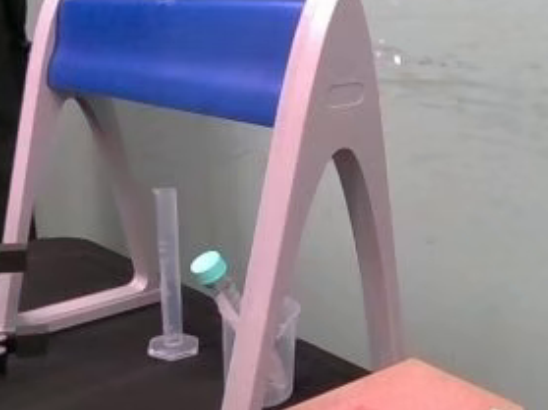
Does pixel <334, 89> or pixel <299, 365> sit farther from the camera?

pixel <299, 365>

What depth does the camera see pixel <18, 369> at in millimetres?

575 millimeters

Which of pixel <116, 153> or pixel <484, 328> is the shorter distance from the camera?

pixel <116, 153>

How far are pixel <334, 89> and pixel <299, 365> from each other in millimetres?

260 millimeters

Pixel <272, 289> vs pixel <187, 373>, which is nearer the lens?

pixel <272, 289>

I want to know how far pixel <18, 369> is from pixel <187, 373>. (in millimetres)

131 millimeters

